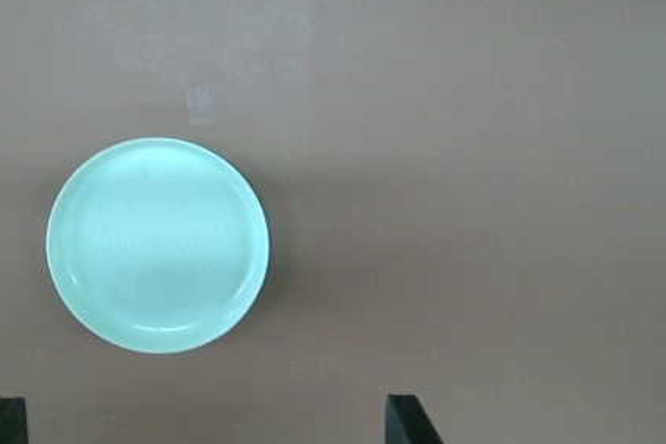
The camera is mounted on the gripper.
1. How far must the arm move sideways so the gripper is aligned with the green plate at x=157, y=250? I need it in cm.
6.5 centimetres left.
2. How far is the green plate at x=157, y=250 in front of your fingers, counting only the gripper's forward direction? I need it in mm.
356 millimetres.
